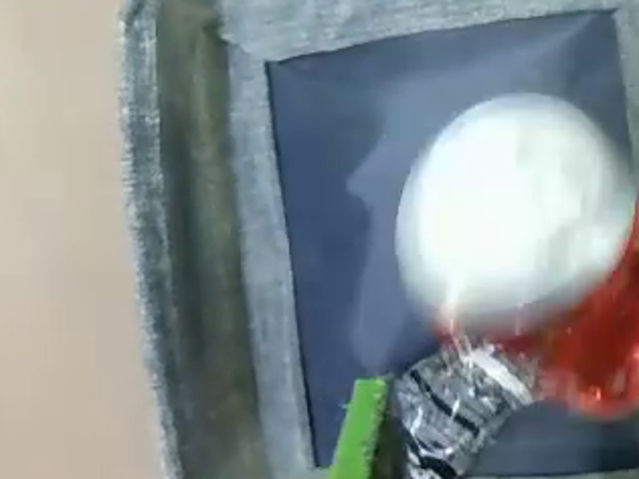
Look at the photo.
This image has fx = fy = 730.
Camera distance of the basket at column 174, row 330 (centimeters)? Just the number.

30.7

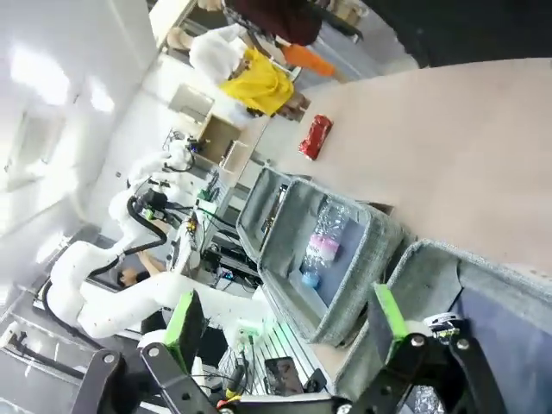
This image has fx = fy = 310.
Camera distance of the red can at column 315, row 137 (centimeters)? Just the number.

84.2

